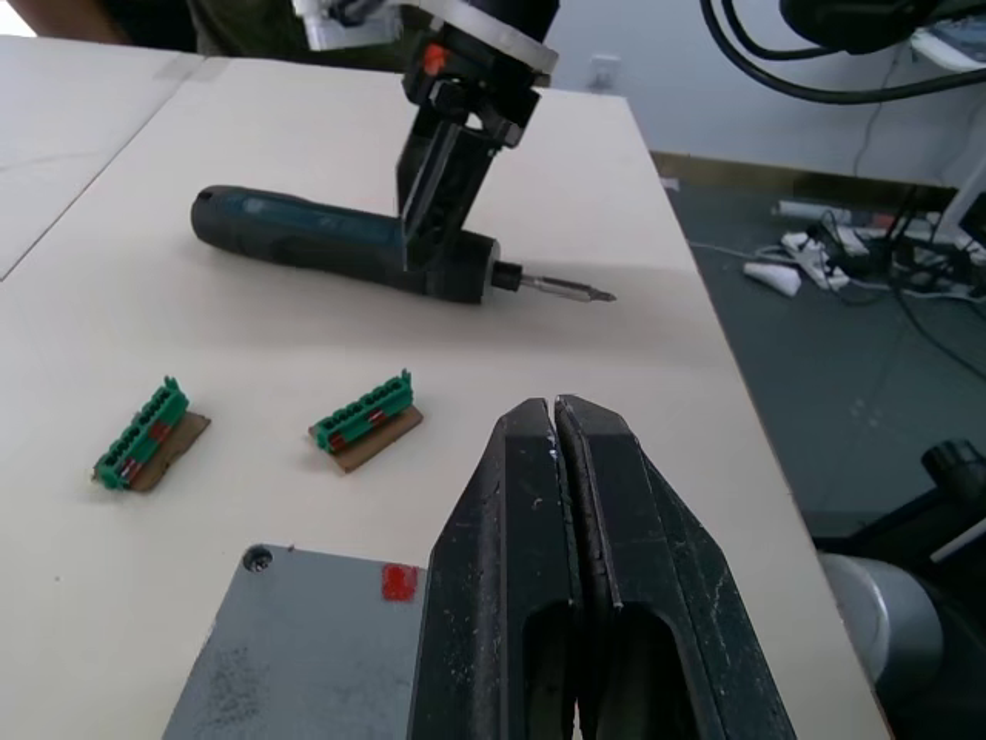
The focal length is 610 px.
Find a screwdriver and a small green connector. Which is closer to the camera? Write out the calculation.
Screwdriver: pixel (271, 227), depth ≈ 30.6 cm
Small green connector: pixel (389, 400), depth ≈ 25.0 cm
Comparison: 25.0 < 30.6
Closer to the camera: small green connector
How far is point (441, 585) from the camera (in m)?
0.067
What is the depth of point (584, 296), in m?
0.328
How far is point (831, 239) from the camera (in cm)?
151.0
